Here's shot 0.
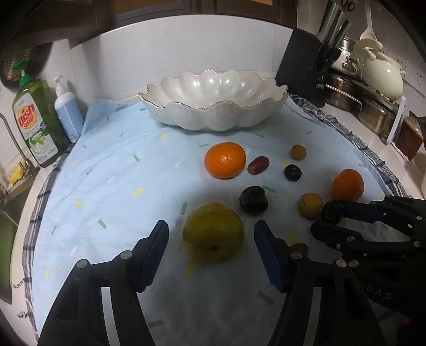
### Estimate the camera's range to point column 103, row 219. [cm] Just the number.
15.4

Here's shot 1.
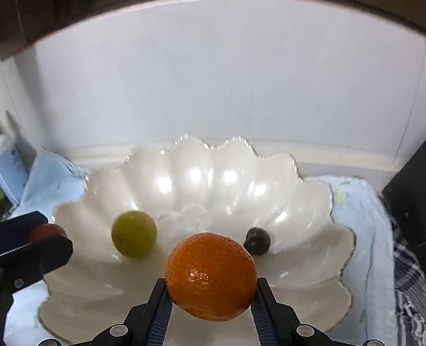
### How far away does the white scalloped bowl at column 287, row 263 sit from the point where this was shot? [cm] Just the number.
21.2

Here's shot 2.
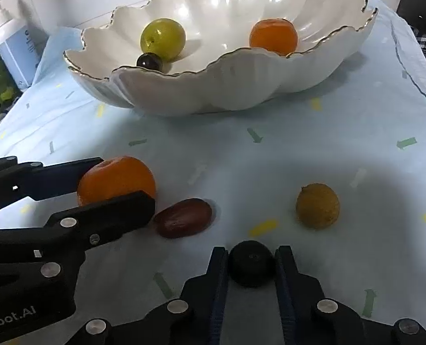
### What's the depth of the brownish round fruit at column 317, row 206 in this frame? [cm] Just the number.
12.2

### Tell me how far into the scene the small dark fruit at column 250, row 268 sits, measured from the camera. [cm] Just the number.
11.1

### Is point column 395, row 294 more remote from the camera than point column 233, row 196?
no

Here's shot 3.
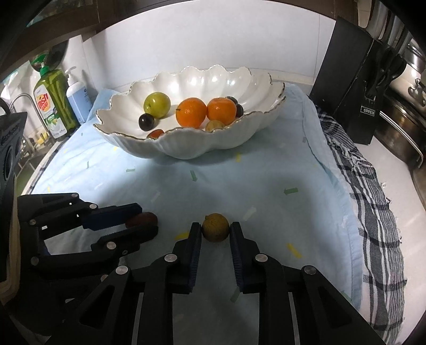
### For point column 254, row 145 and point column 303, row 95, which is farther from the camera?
point column 303, row 95

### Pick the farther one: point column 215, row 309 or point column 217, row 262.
point column 217, row 262

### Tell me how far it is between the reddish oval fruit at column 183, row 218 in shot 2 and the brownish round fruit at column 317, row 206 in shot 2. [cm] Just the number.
6.7

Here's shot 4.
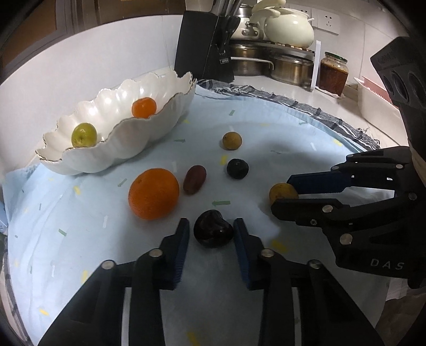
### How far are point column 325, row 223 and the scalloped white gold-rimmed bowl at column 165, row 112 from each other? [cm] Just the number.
16.9

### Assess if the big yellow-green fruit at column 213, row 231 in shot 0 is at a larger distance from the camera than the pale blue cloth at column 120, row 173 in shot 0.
no

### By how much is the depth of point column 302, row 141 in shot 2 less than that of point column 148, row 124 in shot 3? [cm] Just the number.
6.7

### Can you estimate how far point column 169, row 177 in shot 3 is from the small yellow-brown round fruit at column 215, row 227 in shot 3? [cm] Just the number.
8.8

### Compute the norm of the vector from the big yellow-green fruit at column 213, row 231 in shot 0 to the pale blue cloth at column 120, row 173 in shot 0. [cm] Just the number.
16.9

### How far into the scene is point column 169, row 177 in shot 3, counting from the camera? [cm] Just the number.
17.7

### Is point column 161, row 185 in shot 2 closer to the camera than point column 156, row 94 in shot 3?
yes

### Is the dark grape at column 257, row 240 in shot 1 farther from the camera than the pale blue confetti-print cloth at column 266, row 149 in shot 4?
yes

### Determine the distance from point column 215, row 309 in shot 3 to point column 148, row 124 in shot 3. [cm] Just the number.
25.3

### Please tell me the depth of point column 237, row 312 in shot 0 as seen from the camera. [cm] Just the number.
9.3

